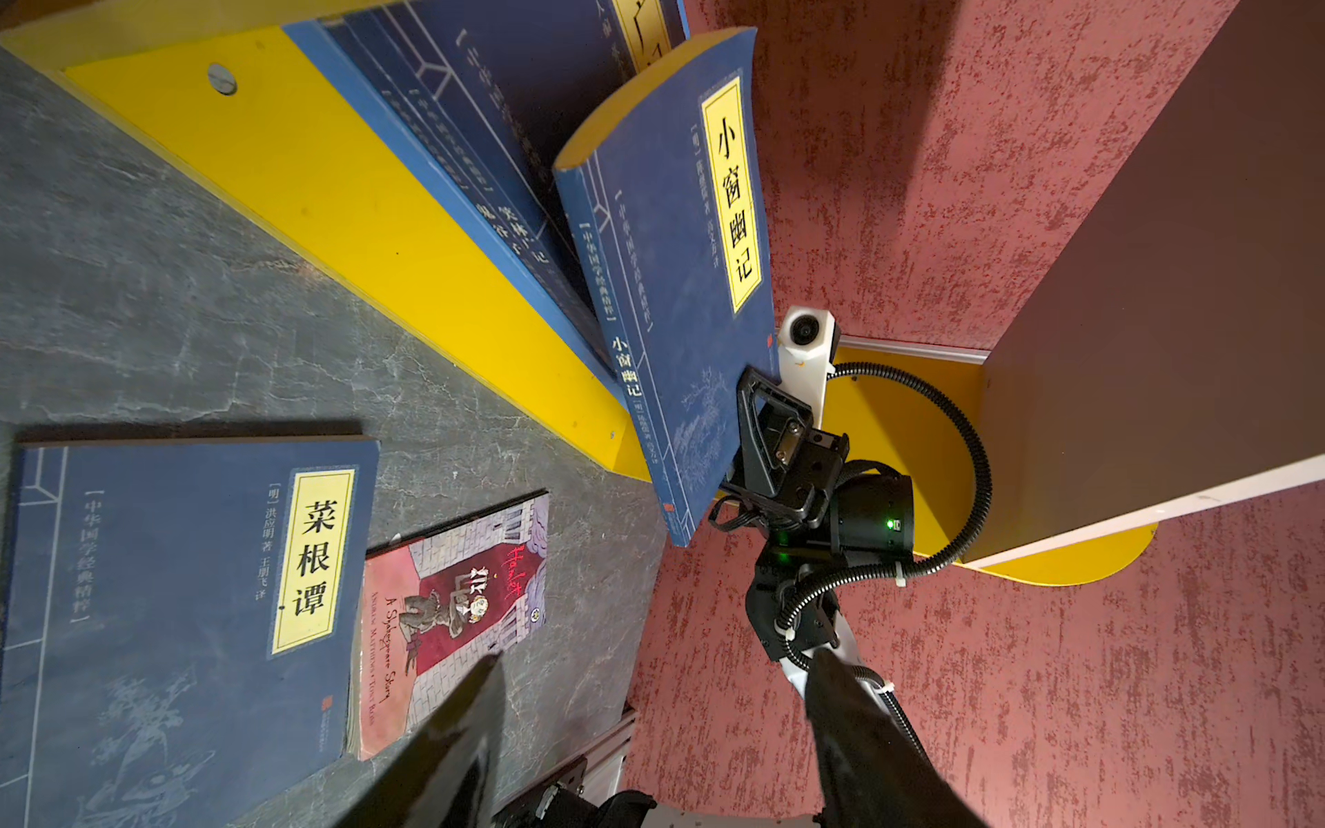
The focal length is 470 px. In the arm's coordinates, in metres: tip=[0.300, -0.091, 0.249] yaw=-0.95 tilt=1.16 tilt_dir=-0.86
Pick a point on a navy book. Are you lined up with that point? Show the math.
Navy book: at (186, 556)
Where the gripper would land if it went straight down: (98, 460)
Error right in the image ≈ 0.012 m
Error up in the image ≈ -0.050 m
Image right, in the arm's axes = (cos(yaw), sin(yaw)) = (cos(-0.95), sin(-0.95)) = (0.582, -0.813)
Image up, in the arm's axes = (-sin(yaw), cos(yaw)) = (0.813, 0.582)
Move = error right * image right + error up * image up = 0.012 * (0.582, -0.813) + (-0.050) * (0.813, 0.582) = (-0.034, -0.039) m
New position = tip + move = (0.300, -0.091) + (-0.034, -0.039) = (0.266, -0.130) m
Distance to move = sqrt((-0.034)^2 + (-0.039)^2) = 0.052 m
Lined up (within 0.02 m)? 0.052 >= 0.02, so no
